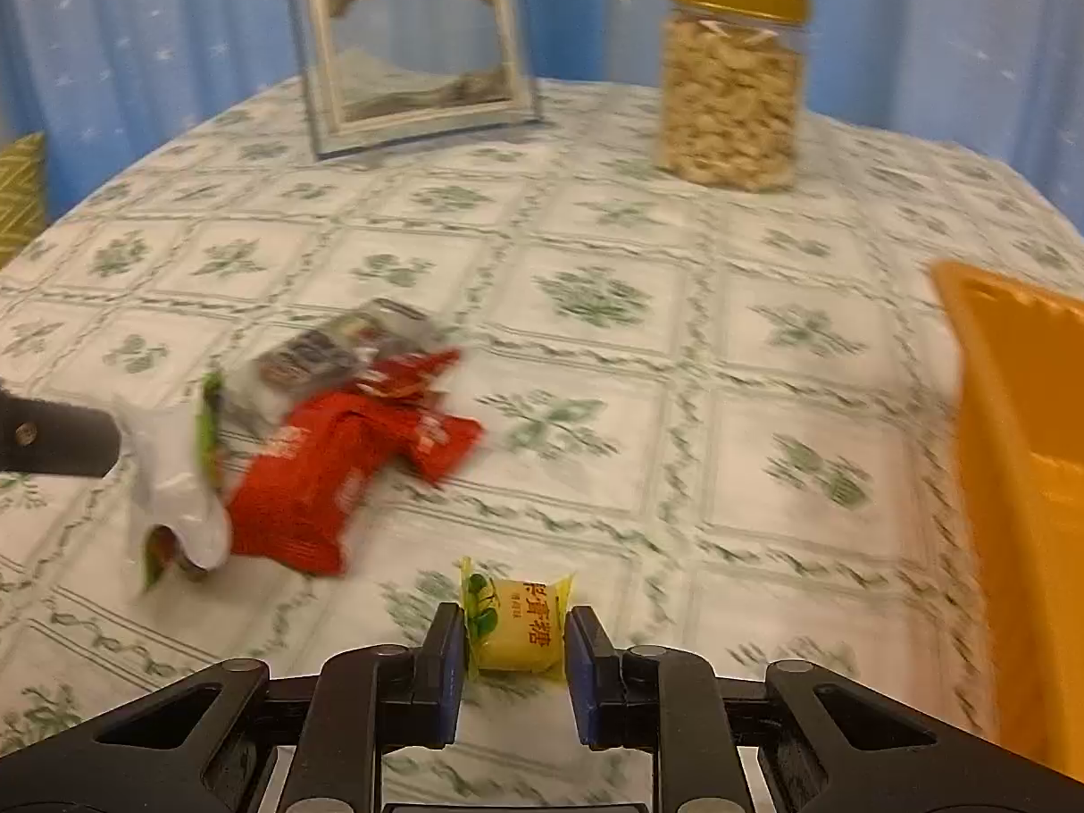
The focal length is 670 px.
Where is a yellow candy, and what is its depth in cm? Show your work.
Location: (519, 624)
Endpoints: (506, 673), (515, 580)
Size in pixels = sqrt((515 - 506)**2 + (673 - 580)**2) = 93 px
True size ~ 2.1 cm
Depth = focal length * true size / size in pixels = 670 * 2.1 / 93 = 15.1 cm
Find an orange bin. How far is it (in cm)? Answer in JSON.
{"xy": [1053, 416], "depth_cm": 20.7}
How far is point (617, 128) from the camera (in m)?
0.481
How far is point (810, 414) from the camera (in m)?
0.240
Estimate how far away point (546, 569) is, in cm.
19.6
